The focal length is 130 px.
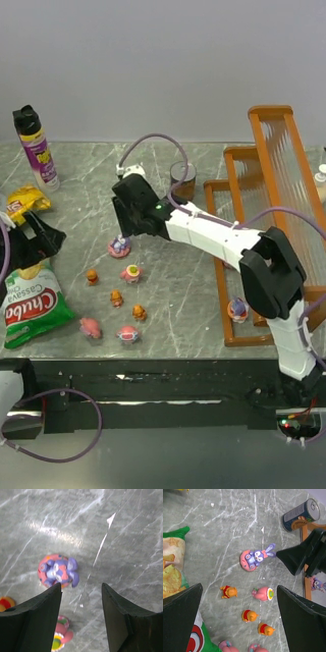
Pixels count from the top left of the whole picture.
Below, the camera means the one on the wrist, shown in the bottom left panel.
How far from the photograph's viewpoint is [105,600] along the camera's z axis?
0.370 ft

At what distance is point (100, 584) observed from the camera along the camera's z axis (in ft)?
0.795

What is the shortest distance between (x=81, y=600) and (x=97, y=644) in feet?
0.306

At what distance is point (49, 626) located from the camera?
10.2 cm

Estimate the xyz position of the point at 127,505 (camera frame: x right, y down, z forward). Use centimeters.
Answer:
(7.8, -11.2, 22.3)

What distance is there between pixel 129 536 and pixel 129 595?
0.343ft

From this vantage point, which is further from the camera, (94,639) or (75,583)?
(94,639)

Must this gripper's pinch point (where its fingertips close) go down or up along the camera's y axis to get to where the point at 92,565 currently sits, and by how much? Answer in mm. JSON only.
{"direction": "up", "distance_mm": 27}

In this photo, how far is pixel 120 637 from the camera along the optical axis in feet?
0.211

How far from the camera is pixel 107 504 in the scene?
22.5 cm

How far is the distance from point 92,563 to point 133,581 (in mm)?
80

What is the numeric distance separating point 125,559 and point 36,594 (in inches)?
6.89

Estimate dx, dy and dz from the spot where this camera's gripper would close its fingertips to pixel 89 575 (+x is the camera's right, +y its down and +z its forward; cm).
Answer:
(1.4, -0.8, 9.2)

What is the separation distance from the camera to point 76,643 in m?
0.259

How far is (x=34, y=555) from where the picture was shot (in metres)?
0.243

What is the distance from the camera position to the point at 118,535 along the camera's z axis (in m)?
0.230

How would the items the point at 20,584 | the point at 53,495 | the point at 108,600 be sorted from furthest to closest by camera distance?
1. the point at 20,584
2. the point at 53,495
3. the point at 108,600

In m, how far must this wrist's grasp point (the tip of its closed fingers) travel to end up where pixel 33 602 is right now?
0.067

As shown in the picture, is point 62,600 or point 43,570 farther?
point 62,600

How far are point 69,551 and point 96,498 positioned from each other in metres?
0.102

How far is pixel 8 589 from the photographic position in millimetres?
254

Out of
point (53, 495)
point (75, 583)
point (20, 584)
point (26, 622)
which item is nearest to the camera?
point (26, 622)

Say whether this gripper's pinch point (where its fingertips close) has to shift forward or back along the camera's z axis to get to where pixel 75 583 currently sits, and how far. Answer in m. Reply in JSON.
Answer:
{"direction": "forward", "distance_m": 0.030}

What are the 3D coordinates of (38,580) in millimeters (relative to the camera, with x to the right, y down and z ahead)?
(-79, 19, 249)

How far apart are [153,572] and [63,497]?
0.205m

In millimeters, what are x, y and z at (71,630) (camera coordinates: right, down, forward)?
(-18, 115, 256)

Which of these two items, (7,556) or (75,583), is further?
(7,556)
